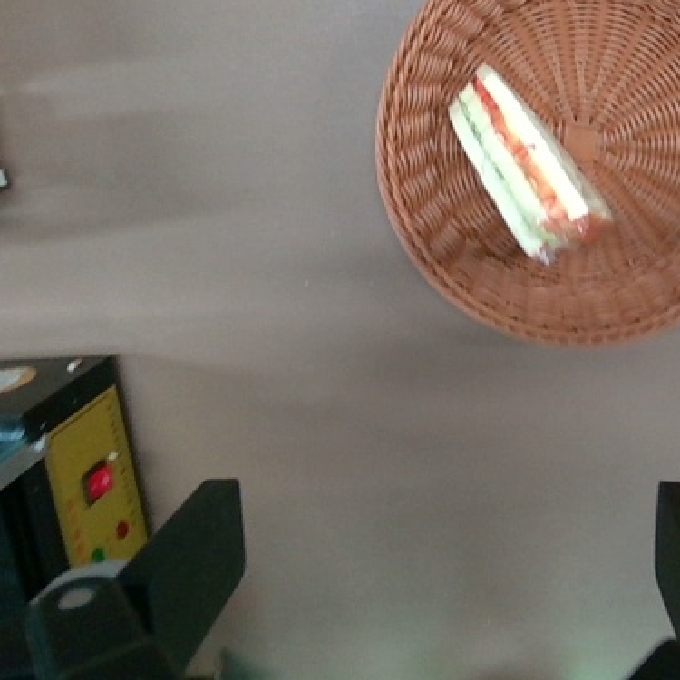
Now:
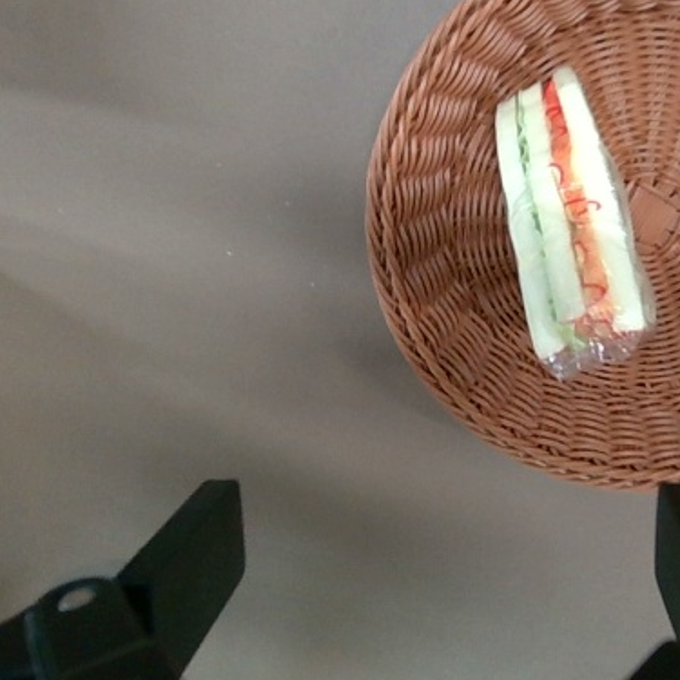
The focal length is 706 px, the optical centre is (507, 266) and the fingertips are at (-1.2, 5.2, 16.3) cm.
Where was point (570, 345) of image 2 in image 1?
[546, 240]
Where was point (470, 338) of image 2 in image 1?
[492, 275]
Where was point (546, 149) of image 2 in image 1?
[489, 124]
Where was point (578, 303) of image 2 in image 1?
[540, 211]
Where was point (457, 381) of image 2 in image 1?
[494, 306]
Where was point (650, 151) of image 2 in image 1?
[563, 98]
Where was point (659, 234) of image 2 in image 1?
[593, 152]
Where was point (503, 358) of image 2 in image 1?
[521, 282]
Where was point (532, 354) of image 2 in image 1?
[540, 271]
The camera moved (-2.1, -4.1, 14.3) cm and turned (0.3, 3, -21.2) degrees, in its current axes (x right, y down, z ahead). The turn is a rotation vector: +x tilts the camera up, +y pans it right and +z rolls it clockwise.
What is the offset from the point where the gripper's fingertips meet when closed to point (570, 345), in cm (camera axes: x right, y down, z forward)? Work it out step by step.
Same point in image 1: (546, 240)
Lens distortion: small
With the camera's turn undone = (546, 240) rotated by (-0.3, -3, 21.2) degrees = (516, 253)
Parallax in y = 253 - 345 = -92 px
Pixels from centre = 253 - 266 = -13 px
Depth = (focal length * move down - pixels from centre * move ahead) / parallax = (706 * (-4.1) - (-13) * 14.3) / (-92) = (-2894.6 - (-185.9)) / (-92) = -2708.7 / (-92) = 29.4 cm
Right of the camera = (x - centre x) * depth / focal length = (570 - 507) * 29.4 / 706 = 2.6 cm
Down from the camera = (y - centre y) * depth / focal length = (345 - 266) * 29.4 / 706 = 3.3 cm
From the fingertips = (right, down, depth) - fingertips = (2.6, 3.3, 29.4) - (-1.2, 5.2, 16.3) = (3.8, -1.9, 13.1) cm
If I closed now, would that point be between the fingertips? no
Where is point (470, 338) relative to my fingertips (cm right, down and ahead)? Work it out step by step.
Same point in image 1: (492, 275)
Lens distortion: small
With the camera's turn undone = (492, 275) rotated by (-0.3, -3, 21.2) degrees = (453, 266)
Parallax in y = 266 - 338 = -72 px
Pixels from centre = 266 - 266 = 0 px
Depth = (focal length * move down - pixels from centre * move ahead) / parallax = (706 * (-4.1) - 0 * 14.3) / (-72) = (-2894.6 - 0) / (-72) = -2894.6 / (-72) = 40.2 cm
Right of the camera = (x - centre x) * depth / focal length = (470 - 507) * 40.2 / 706 = -2.1 cm
Down from the camera = (y - centre y) * depth / focal length = (338 - 266) * 40.2 / 706 = 4.1 cm
From the fingertips = (right, down, depth) - fingertips = (-2.1, 4.1, 40.2) - (-1.2, 5.2, 16.3) = (-0.9, -1.1, 23.9) cm
If I closed now, would that point be between the fingertips? no
